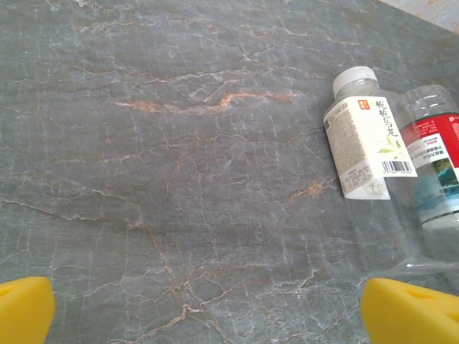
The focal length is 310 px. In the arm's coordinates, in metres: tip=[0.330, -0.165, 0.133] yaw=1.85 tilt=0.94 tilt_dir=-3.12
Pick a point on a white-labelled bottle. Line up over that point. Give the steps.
White-labelled bottle: pixel (368, 146)
Where the gripper would land: (146, 311)
Offset right in the image ≈ 0.166 m
Offset up in the image ≈ 0.124 m
Image right, in the arm's axes = (cos(yaw), sin(yaw)) = (cos(1.85), sin(1.85)) = (-0.276, 0.961)
Image up, in the arm's axes = (-sin(yaw), cos(yaw)) = (-0.961, -0.276)
Move = offset right · image right + offset up · image up = 0.166 · (-0.276, 0.961) + 0.124 · (-0.961, -0.276) = (-0.165, 0.125) m
Goal = tip + move = (0.330, -0.165) + (-0.165, 0.125) = (0.165, -0.040) m
Distance to move = √((-0.165)² + 0.125²) = 0.207 m
Already lined up (within 0.02 m)? 0.207 ≥ 0.02, so no
